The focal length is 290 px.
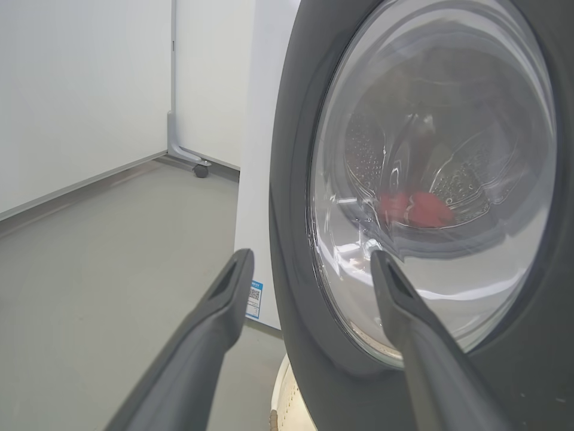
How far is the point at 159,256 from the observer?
76.6 cm

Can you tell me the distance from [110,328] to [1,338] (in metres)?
0.164

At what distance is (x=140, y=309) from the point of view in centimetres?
62.5

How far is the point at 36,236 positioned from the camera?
747mm

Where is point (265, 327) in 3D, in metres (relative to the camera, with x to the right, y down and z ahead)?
(-0.043, 0.235, 0.632)

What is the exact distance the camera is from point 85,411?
45.5cm

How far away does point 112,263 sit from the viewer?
714mm

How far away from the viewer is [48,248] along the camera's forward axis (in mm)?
720

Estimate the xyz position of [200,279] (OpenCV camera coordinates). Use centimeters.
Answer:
(-20.0, 15.0, 71.4)

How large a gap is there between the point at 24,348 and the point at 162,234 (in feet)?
1.227

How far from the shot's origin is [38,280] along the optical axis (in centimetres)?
63.8

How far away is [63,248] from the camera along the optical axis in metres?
0.725

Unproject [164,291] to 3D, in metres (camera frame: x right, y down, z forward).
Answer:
(-0.264, 0.166, 0.672)

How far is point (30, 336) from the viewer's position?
1.751 feet

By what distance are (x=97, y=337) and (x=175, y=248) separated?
28.2cm

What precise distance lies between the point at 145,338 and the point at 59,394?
140mm

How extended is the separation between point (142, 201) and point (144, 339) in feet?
1.668
